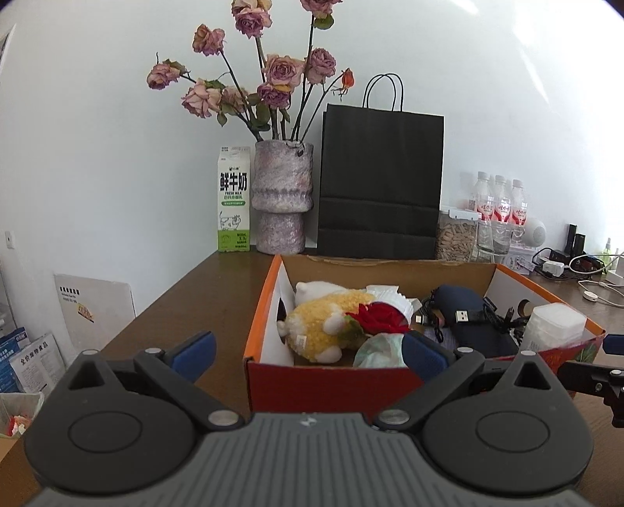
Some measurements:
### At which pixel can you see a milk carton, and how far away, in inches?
(233, 199), 24 inches

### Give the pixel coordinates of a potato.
I'd need a view that shows the potato, and this one doesn't.

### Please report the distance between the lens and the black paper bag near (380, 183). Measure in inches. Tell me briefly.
Approximately 22 inches.

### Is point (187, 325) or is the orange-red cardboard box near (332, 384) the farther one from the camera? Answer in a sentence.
Point (187, 325), it's more distant.

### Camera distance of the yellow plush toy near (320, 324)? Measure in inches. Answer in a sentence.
It's 9 inches away.

